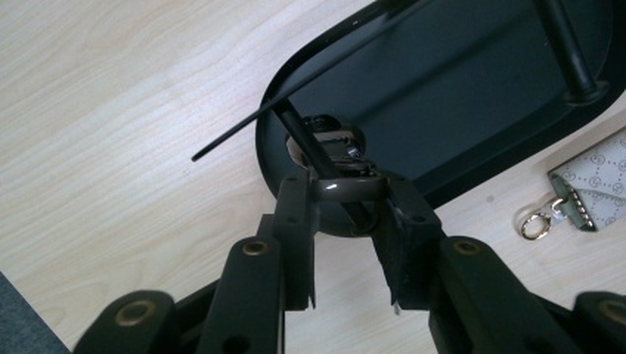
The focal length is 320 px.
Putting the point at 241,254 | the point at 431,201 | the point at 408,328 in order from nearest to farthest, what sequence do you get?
the point at 241,254 → the point at 431,201 → the point at 408,328

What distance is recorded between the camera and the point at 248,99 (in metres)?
0.252

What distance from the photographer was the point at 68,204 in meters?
0.268

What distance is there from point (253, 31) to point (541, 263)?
1.046 feet

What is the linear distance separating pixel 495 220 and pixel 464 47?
0.486 feet

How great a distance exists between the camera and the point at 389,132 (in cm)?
25.8

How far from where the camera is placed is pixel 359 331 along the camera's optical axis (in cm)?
30.1

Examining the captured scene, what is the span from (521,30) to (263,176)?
0.230 m

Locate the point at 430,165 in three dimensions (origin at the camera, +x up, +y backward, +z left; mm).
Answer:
(9, -266, -97)

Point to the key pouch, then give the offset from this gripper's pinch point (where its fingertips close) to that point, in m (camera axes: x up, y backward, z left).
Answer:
[598, 189], offset (-0.002, -0.133, -0.212)

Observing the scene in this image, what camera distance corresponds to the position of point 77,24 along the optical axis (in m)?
0.237

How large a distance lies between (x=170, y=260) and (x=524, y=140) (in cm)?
31.7

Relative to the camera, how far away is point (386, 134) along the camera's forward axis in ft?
0.849

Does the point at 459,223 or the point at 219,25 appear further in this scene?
the point at 459,223

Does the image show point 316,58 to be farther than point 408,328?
No

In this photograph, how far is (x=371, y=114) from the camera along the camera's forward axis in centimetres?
25.4

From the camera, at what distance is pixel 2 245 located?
27.6 cm

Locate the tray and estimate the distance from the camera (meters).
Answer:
[473, 111], 0.256 meters

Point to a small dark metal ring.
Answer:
(347, 186)

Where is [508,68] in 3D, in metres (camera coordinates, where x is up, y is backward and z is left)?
(0.085, -0.248, -0.153)
